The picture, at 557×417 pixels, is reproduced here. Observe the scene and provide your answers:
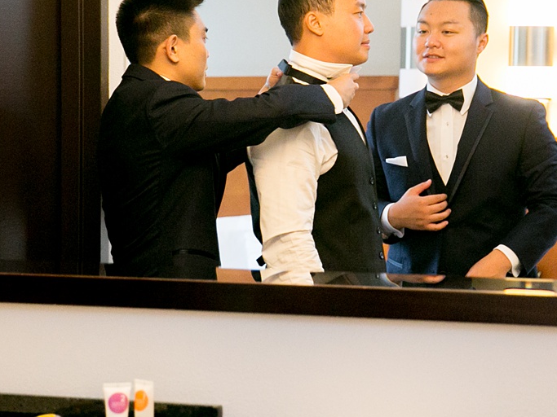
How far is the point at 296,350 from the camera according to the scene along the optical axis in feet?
7.23

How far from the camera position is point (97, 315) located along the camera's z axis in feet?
7.57

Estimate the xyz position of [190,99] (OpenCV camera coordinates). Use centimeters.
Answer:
(-16, -20, 220)

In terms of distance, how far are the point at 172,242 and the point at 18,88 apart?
0.44 metres

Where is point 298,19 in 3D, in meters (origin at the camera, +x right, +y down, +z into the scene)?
(0.04, -0.33, 2.12)

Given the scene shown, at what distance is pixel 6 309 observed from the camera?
2.37 metres

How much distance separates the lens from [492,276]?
6.80 feet

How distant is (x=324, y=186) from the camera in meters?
2.15

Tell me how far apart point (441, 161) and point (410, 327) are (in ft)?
0.99

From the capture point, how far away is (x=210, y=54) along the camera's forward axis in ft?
7.11

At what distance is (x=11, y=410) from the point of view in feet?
7.72

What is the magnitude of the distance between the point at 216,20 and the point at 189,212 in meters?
0.35

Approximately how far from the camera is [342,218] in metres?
2.14

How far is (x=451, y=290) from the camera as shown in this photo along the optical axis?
2086mm

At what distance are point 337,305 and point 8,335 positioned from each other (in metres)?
0.67

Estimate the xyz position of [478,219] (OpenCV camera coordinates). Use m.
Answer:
(0.35, 0.02, 2.08)

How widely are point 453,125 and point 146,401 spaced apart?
733mm

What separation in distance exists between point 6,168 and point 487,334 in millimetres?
980
